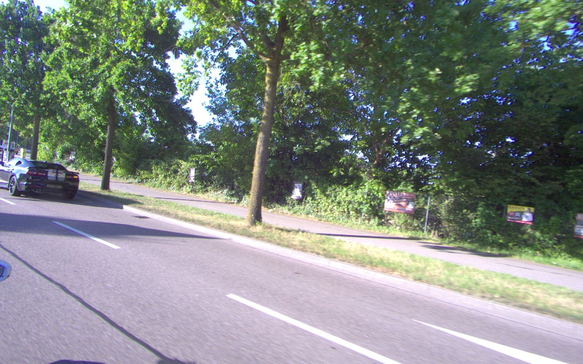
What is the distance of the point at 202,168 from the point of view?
18828 millimetres

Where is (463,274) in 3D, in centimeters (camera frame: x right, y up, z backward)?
(391, -186, -687)

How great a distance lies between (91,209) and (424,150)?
13.9m

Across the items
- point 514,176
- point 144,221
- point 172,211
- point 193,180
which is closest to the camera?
point 144,221

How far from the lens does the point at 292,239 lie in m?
8.18

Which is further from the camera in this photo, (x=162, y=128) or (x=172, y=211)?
(x=162, y=128)

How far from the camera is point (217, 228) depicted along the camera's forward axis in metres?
8.80

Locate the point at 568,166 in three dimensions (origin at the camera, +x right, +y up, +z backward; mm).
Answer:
(11171, 934, -12157)

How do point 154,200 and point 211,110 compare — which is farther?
point 211,110

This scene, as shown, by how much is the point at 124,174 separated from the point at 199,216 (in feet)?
54.0

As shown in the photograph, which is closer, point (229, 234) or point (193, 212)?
point (229, 234)

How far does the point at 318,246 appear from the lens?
777 centimetres

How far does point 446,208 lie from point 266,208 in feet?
27.4

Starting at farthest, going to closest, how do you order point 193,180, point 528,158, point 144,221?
1. point 193,180
2. point 528,158
3. point 144,221

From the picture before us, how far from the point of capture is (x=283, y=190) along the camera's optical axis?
54.7 ft

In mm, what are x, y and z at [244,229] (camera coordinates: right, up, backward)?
(-1443, -1133, -9026)

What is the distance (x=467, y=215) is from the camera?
466 inches

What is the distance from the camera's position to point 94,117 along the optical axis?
49.3 ft

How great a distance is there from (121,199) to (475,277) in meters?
13.0

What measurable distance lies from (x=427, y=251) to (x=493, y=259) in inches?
77.3

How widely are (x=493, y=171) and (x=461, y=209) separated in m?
2.20

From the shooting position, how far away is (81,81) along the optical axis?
13563 millimetres

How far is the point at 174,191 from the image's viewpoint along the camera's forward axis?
19744 millimetres
